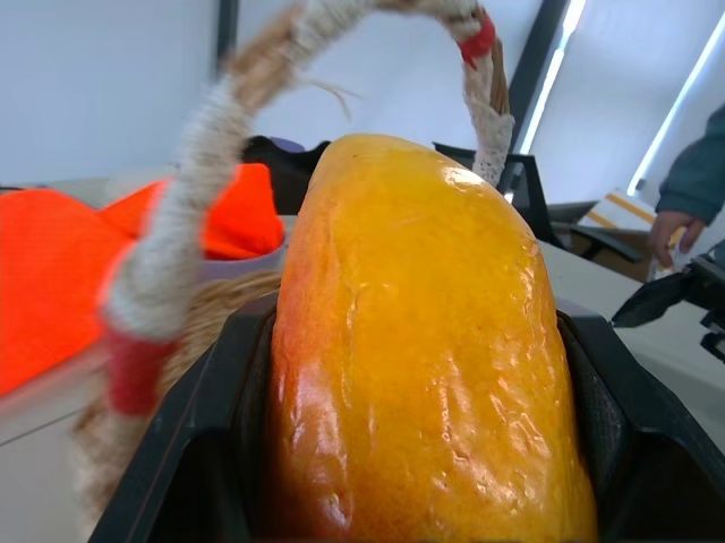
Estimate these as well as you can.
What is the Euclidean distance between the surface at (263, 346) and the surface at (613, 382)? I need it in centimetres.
5.2 centimetres

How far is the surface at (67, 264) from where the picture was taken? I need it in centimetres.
31.8 centimetres

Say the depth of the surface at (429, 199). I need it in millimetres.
77 millimetres

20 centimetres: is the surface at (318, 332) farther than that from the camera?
no

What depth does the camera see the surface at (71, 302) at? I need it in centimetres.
31.1 centimetres

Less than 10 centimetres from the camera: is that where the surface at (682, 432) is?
yes

